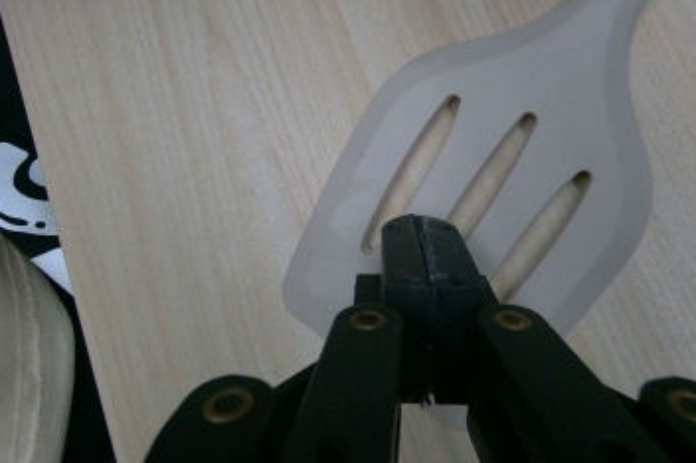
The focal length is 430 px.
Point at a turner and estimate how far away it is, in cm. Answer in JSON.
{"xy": [495, 145], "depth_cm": 11.6}
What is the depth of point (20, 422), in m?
0.14
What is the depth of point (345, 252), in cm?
11.8
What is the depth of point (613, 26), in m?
0.12
